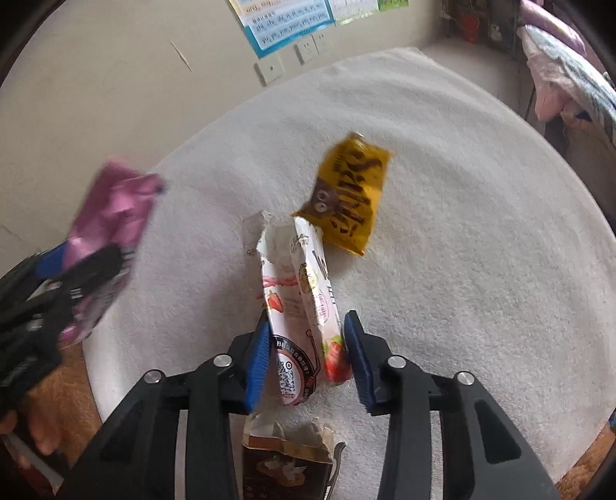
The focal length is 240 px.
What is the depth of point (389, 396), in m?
0.065
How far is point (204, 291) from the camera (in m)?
0.170
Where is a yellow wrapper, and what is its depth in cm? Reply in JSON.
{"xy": [343, 205], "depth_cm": 13.0}
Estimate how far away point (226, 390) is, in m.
0.066
